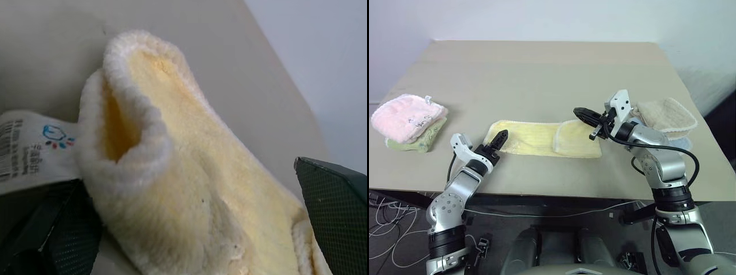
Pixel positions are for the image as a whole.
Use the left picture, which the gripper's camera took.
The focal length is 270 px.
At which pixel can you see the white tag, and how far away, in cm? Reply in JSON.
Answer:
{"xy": [19, 153], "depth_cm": 7.3}

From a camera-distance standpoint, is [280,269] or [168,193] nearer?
[168,193]

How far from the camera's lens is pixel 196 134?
0.15 meters

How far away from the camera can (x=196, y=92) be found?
0.17 m

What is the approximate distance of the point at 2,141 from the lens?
0.07 metres

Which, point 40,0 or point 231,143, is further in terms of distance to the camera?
point 231,143

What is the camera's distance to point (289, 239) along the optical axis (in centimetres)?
20.5

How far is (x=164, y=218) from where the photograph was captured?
0.251 feet

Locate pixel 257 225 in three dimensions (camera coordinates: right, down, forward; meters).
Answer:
(0.046, 0.055, 0.168)

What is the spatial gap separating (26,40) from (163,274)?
0.322 ft

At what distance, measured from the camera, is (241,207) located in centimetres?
16.1

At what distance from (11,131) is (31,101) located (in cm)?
1.6

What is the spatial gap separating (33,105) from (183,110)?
78 millimetres

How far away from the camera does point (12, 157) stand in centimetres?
7.2

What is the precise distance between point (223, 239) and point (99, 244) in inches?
1.99

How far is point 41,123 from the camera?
83mm

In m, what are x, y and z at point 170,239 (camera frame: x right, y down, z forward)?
(-0.004, 0.031, 0.080)

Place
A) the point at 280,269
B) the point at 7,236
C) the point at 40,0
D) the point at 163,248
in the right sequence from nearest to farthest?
the point at 7,236
the point at 163,248
the point at 40,0
the point at 280,269
